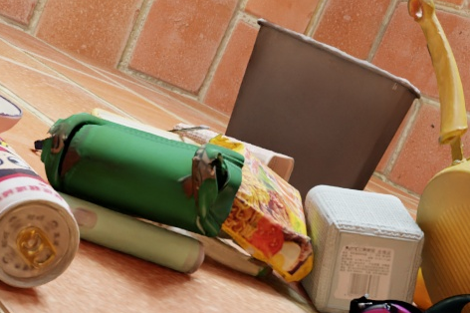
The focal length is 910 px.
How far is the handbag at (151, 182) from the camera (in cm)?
64.4
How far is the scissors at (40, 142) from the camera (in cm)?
87.6
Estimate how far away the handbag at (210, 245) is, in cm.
78.2
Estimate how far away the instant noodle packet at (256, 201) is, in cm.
77.4
